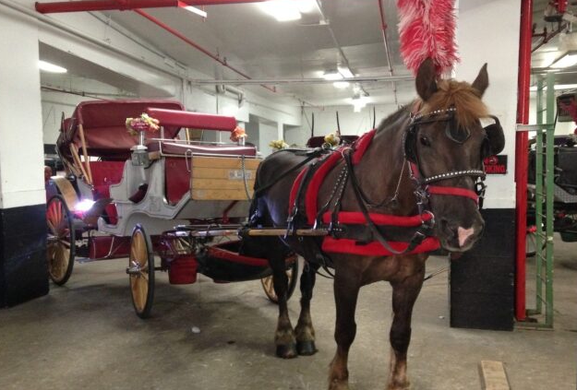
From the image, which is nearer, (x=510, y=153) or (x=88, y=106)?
(x=510, y=153)

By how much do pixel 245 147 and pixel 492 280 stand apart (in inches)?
103

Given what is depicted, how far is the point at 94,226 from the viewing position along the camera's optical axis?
5.48 metres

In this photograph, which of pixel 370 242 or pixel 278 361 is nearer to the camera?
pixel 370 242

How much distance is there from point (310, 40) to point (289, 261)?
5.95 metres

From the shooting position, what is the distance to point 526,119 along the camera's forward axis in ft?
12.1

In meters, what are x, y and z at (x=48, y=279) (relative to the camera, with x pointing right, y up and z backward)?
(-2.80, -0.99, -5.01)

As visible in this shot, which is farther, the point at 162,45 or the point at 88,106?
the point at 162,45

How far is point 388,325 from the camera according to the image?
152 inches

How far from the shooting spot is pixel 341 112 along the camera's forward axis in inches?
679

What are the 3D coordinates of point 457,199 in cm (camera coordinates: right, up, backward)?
(67, -2, -170)

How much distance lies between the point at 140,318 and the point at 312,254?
225cm

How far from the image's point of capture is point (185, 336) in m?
3.64

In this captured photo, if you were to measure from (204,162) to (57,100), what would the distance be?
11.0m

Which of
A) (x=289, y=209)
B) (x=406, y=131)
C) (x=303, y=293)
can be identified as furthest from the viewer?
(x=303, y=293)

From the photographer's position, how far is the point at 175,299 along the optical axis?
15.6 feet

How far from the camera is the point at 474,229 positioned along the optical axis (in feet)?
5.49

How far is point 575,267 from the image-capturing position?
238 inches

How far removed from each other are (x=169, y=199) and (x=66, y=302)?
1.81m

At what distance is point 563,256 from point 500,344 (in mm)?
4348

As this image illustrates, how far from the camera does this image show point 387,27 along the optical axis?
7.43m

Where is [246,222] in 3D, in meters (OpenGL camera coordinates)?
(-0.34, -0.23, -3.52)

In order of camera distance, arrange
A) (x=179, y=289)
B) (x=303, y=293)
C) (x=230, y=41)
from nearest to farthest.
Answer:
(x=303, y=293)
(x=179, y=289)
(x=230, y=41)
